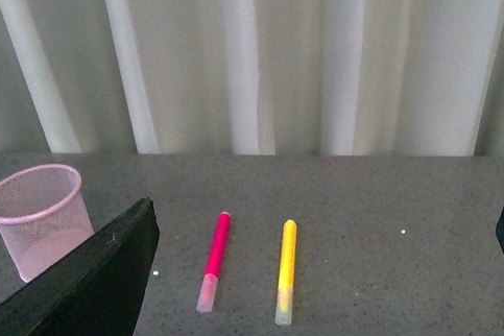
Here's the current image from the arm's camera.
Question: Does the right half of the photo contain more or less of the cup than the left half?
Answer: less

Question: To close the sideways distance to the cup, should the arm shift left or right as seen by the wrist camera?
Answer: left

